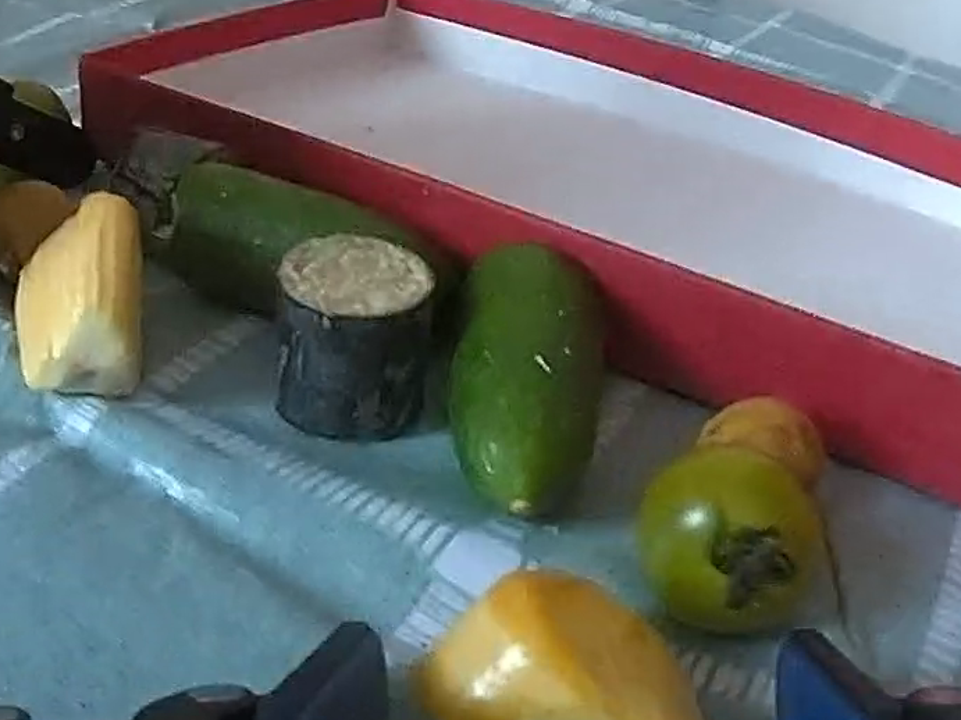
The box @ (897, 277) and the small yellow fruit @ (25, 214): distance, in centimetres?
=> 26.5 centimetres
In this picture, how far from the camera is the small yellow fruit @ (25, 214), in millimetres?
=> 235 millimetres
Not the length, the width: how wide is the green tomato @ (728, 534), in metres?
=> 0.033 metres
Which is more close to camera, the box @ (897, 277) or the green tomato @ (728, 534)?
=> the green tomato
